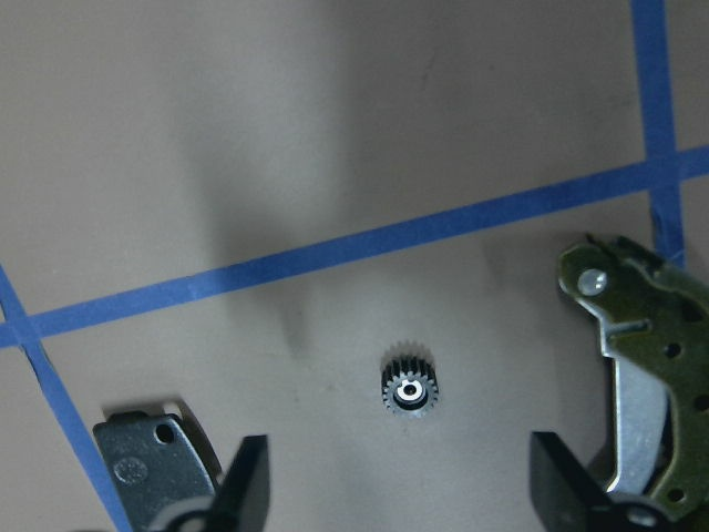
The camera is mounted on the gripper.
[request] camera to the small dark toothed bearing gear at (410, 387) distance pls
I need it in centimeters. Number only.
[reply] 19.6
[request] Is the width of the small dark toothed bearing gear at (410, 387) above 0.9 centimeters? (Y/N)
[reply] Y
